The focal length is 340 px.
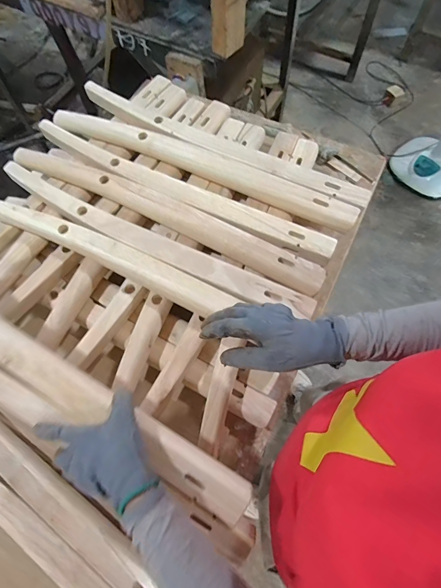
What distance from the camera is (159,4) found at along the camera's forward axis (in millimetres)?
944

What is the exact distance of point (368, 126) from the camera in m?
1.865

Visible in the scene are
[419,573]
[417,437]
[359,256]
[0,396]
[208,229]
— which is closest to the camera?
[419,573]

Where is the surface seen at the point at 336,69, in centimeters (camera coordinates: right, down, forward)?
(67.8, -130.5, 199.3)

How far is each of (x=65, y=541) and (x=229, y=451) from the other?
0.250 meters

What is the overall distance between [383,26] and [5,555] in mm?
3002

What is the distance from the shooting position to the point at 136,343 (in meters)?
0.522

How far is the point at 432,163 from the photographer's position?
1.688m

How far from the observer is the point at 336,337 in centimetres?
35.5

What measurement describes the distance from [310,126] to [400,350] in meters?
1.950

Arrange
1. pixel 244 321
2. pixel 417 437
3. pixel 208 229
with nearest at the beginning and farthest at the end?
pixel 417 437 < pixel 244 321 < pixel 208 229

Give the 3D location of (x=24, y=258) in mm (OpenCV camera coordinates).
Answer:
(-344, -62, 596)

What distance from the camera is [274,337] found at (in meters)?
0.356

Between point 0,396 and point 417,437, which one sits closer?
point 417,437

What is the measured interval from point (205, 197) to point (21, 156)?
35.5 cm

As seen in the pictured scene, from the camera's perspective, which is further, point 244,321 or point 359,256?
point 359,256

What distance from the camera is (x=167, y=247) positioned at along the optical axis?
1.801 feet

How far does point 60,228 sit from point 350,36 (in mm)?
2472

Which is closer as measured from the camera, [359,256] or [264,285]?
[264,285]

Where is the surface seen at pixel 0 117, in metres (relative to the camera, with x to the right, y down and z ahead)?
(-1.318, -1.061, 2.044)

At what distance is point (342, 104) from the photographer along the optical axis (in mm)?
1954

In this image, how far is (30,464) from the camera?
496 mm

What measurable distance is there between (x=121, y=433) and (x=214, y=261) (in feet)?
0.908
